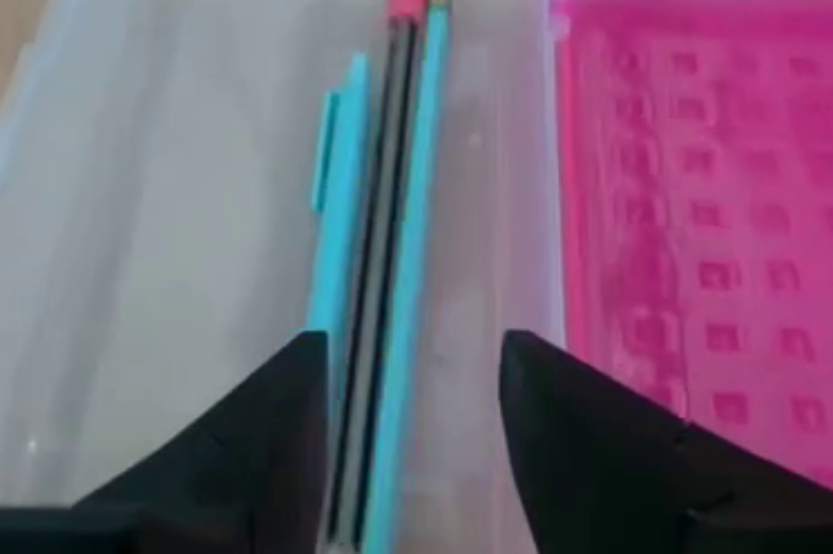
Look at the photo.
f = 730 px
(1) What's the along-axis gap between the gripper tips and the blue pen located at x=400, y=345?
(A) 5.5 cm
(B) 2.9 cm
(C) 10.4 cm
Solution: (A) 5.5 cm
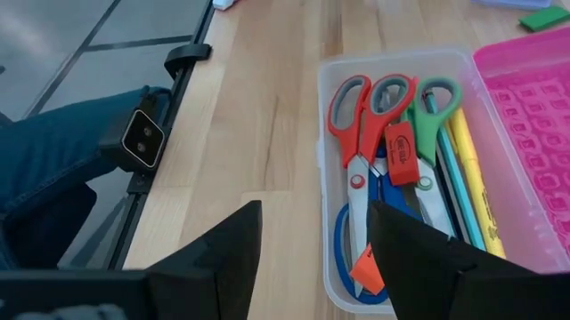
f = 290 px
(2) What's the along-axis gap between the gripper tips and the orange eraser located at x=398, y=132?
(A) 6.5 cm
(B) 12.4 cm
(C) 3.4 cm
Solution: (B) 12.4 cm
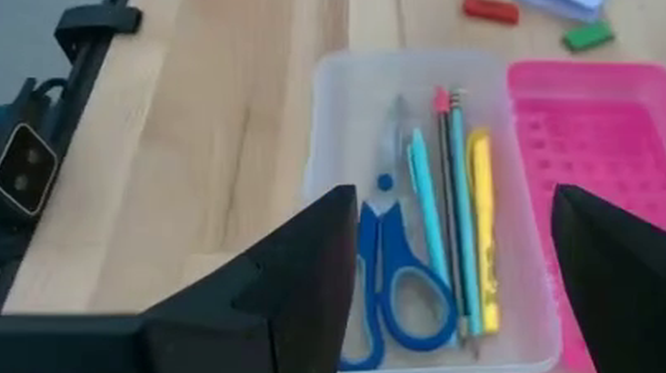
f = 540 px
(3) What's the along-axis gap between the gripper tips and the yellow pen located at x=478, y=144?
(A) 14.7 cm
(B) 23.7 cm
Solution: (B) 23.7 cm
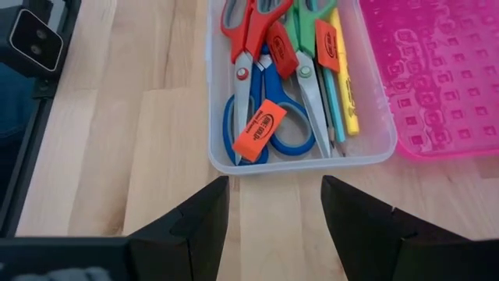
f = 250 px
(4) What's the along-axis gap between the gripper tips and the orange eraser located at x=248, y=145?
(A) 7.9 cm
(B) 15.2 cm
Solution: (A) 7.9 cm
